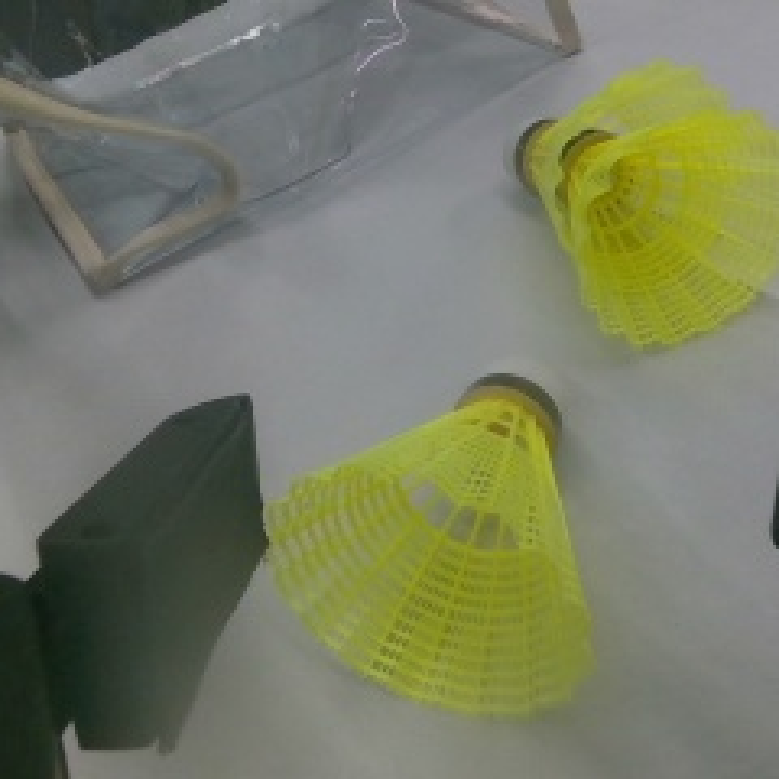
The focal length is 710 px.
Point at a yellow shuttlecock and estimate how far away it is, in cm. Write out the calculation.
Pixel: (663, 170)
Endpoints: (613, 84), (734, 313)
Apparent size = √((734 − 613)² + (313 − 84)²) = 259 px
Physical size ≈ 7.6 cm
Depth = focal length × physical size ÷ apparent size = 710 × 7.6 ÷ 259 = 20.8 cm
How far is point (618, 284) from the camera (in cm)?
21.3
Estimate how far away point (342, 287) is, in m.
0.252
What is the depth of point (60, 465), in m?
0.220
